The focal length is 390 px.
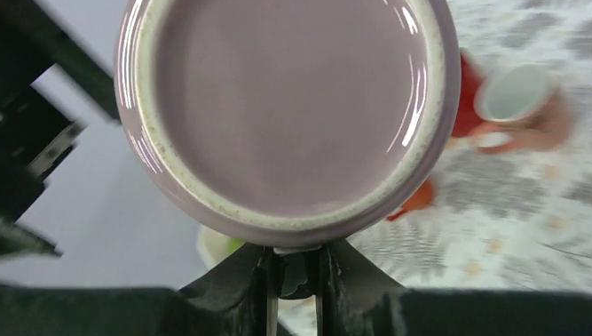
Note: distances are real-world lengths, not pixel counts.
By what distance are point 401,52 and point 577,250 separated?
1.194 ft

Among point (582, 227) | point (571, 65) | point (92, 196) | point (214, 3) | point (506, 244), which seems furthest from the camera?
point (92, 196)

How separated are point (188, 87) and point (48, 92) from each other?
0.746 metres

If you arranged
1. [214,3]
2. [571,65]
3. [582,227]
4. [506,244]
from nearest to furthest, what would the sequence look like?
[214,3] → [582,227] → [506,244] → [571,65]

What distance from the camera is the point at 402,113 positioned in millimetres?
93

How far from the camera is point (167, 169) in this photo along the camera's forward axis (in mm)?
90

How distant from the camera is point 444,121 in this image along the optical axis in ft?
0.305

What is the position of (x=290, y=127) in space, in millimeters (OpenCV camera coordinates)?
(-1, -10, 94)

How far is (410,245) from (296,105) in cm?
44.2

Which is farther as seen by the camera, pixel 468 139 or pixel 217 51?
pixel 468 139

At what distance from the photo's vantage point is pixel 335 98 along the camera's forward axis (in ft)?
0.307

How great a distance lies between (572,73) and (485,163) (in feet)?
0.448

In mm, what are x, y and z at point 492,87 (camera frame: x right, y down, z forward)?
(208, -85, 403)

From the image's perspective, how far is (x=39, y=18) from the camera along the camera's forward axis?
0.233 m

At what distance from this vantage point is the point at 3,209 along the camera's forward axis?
9.32 inches

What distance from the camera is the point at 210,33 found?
93 millimetres

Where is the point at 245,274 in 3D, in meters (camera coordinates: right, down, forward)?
(-0.011, 0.023, 0.084)

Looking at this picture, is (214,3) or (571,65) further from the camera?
(571,65)

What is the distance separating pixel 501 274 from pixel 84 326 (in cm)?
43.7

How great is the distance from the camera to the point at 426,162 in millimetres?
93

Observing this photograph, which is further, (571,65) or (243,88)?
(571,65)

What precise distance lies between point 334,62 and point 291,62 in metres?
0.010

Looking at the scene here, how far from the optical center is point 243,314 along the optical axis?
5.1 centimetres
